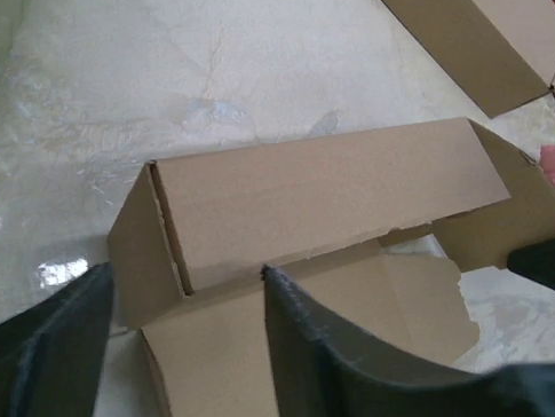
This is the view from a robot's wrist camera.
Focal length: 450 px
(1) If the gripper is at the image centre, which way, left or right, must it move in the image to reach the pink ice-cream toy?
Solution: right
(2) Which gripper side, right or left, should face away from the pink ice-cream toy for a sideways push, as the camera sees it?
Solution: left
